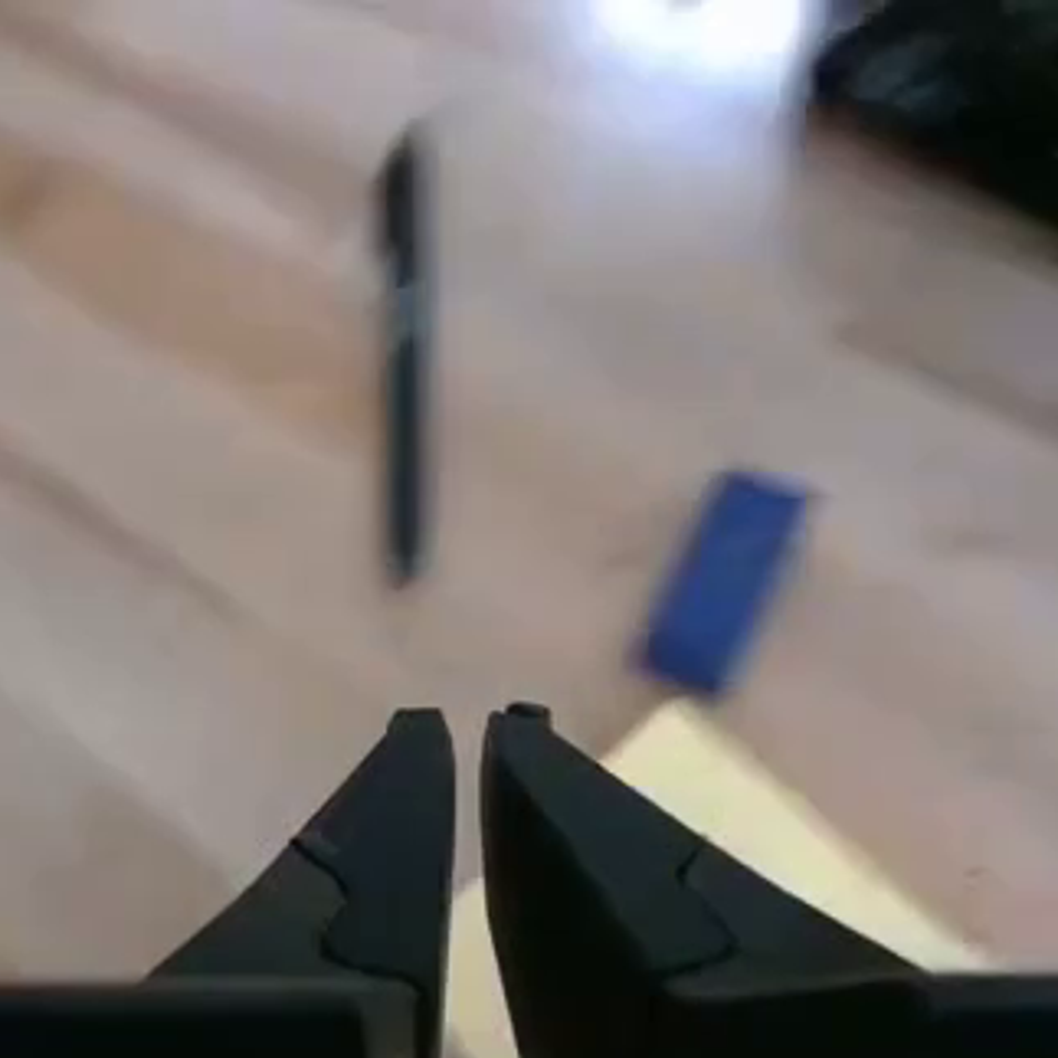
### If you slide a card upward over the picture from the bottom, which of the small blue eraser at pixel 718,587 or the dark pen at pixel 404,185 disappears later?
the dark pen

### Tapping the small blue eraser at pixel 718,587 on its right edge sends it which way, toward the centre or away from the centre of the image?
toward the centre

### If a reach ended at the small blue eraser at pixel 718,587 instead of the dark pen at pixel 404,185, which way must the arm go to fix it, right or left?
left

